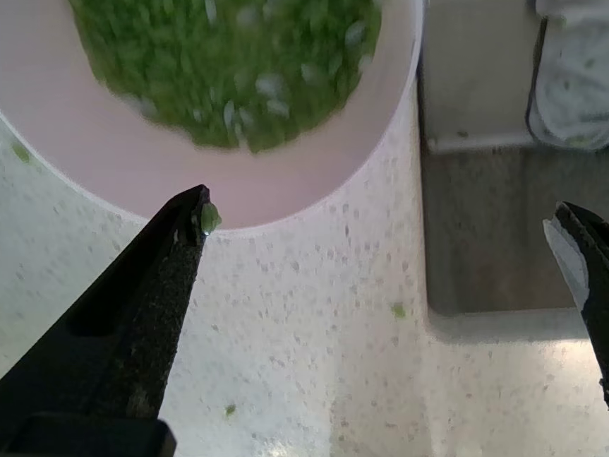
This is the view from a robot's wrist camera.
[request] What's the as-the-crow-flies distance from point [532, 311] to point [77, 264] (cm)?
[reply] 23.2
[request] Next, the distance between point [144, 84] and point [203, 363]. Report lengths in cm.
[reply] 15.6
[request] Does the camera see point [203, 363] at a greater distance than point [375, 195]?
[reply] Yes
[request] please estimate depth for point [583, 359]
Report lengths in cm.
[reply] 21.9
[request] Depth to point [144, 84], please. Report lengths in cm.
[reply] 18.5
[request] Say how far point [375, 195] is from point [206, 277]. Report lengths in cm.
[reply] 10.2
